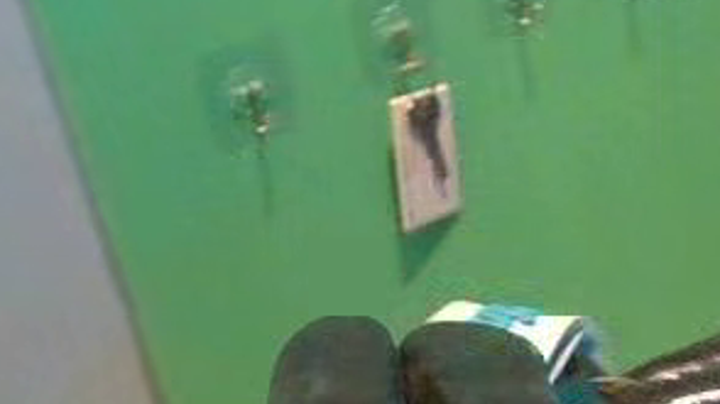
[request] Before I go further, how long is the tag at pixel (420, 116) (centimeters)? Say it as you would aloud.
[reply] Eight centimetres
